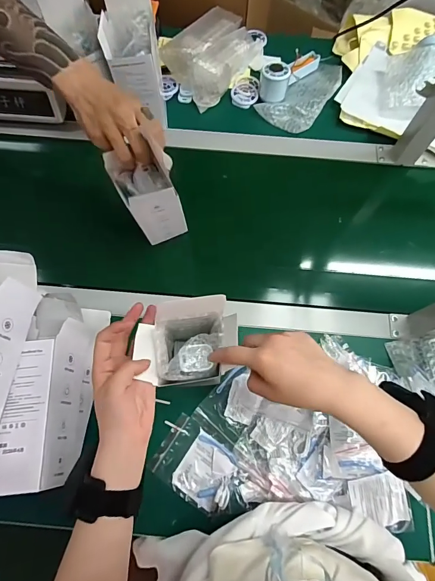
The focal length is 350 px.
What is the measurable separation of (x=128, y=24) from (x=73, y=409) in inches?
22.62

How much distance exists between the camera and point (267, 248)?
2.690 ft

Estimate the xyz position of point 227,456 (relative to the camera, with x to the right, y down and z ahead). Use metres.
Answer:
(0.015, 0.237, 0.511)

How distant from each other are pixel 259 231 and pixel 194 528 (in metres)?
0.58

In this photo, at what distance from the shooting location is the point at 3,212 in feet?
3.04

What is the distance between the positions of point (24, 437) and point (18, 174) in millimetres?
797

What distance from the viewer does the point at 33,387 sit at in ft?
1.35

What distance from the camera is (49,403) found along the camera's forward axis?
0.41 m

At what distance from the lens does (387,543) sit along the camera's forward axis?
423 mm

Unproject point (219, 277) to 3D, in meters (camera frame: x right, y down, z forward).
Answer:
(0.006, -0.033, 0.840)

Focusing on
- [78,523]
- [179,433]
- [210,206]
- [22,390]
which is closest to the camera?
[78,523]

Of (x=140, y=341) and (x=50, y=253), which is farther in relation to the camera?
(x=50, y=253)

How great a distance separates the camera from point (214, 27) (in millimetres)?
721

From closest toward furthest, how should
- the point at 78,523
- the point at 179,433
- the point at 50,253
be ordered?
the point at 78,523 < the point at 179,433 < the point at 50,253

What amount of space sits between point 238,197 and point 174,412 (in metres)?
0.48

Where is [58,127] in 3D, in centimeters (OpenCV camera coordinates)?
(-31.8, -32.7, 68.9)

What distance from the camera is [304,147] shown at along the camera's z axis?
702 mm

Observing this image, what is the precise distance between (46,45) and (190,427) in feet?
1.75

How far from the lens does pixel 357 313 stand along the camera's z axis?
2.036ft

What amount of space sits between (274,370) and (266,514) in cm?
22.1

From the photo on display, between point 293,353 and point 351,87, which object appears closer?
point 293,353

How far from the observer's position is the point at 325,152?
27.70 inches

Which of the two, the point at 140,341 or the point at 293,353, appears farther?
the point at 140,341
